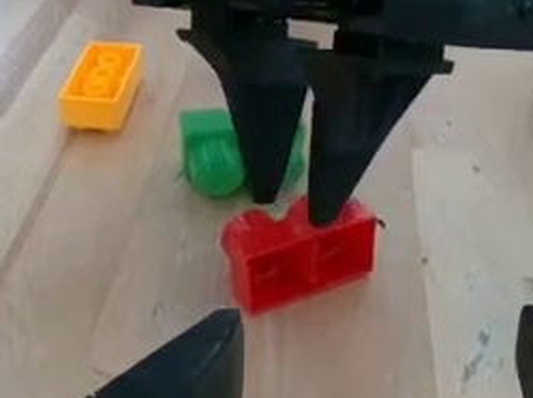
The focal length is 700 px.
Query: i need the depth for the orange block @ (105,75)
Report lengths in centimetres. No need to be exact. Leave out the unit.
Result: 40
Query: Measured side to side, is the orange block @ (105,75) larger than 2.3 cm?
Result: Yes
